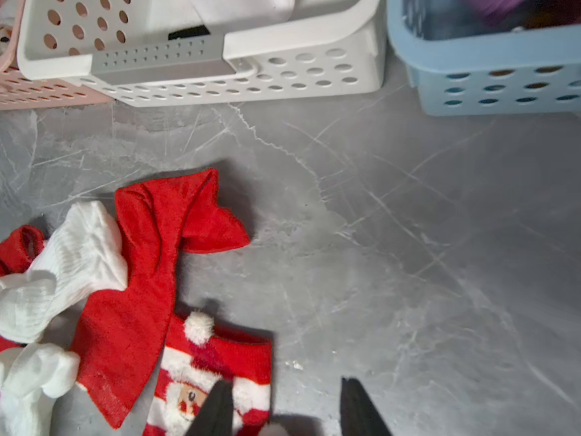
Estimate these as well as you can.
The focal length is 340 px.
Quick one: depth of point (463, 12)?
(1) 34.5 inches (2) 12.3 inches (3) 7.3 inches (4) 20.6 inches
3

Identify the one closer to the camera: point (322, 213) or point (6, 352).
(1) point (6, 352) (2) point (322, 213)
2

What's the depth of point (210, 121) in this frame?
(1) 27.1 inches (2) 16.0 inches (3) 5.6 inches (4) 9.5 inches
4

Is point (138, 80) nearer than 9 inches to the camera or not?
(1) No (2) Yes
2

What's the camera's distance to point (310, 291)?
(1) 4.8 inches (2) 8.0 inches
2

